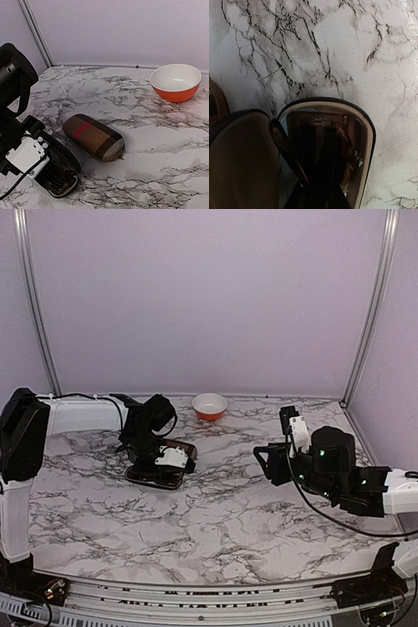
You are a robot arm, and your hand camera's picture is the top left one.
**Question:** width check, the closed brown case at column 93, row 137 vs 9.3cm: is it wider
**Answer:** nope

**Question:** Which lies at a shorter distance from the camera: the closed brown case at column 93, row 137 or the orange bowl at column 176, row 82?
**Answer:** the closed brown case

